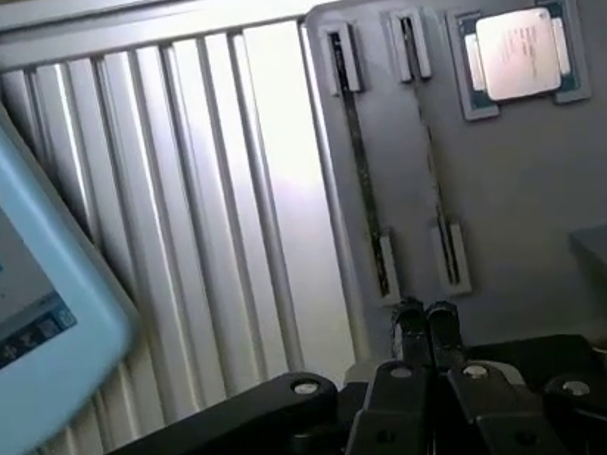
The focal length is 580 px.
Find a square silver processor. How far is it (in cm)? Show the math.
Pixel: (516, 43)
Opposite edges: (470, 62), (557, 47)
Apparent span = √((557 - 470)² + (62 - 47)²) = 88 px
Physical span ≈ 4.4 cm
Distance from the camera = focal length · physical span / apparent span = 580 · 4.4 / 88 = 29.0 cm
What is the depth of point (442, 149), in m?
0.305
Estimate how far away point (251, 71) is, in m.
0.320
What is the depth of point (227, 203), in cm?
32.7
